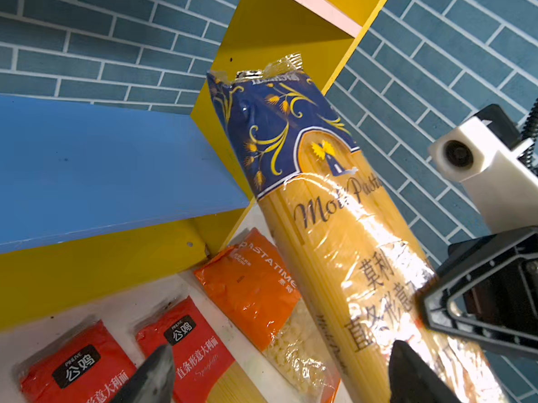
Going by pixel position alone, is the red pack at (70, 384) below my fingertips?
yep
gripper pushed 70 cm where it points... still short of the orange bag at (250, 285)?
nope
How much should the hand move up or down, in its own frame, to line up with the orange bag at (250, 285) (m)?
down by 0.272 m
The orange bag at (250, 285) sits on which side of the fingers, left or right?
left
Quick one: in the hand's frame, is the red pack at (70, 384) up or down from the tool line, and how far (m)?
down by 0.220 m
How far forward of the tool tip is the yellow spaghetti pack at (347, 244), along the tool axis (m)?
0.063 m
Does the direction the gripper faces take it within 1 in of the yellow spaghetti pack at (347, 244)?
nope
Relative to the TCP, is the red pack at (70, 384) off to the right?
nope
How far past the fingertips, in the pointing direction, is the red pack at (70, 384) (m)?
0.126 m
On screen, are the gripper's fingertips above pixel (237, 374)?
yep
